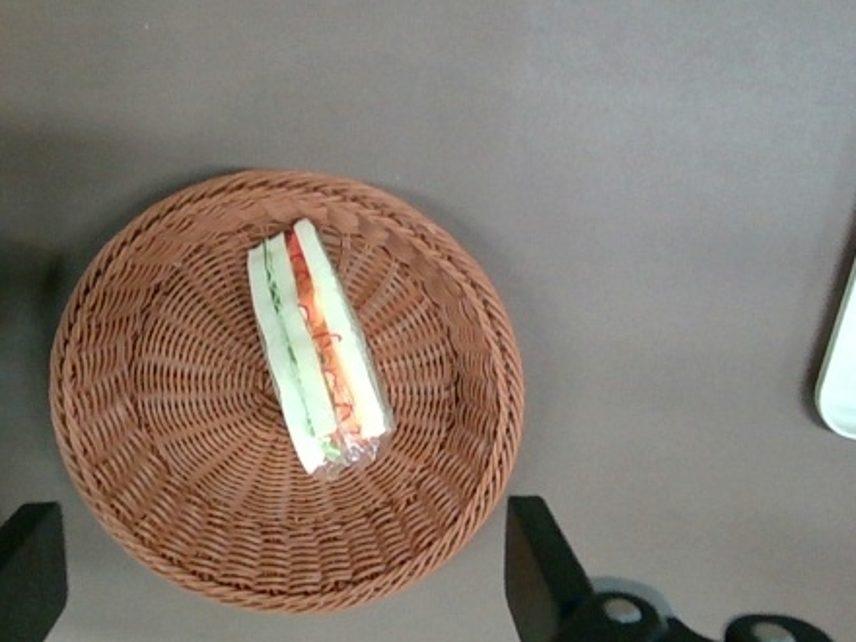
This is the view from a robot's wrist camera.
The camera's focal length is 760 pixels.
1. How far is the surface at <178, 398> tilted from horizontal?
5°
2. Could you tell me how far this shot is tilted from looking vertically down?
16°
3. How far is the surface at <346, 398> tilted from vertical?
51°
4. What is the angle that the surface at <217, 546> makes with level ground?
54°
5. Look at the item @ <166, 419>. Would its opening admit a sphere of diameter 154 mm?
yes
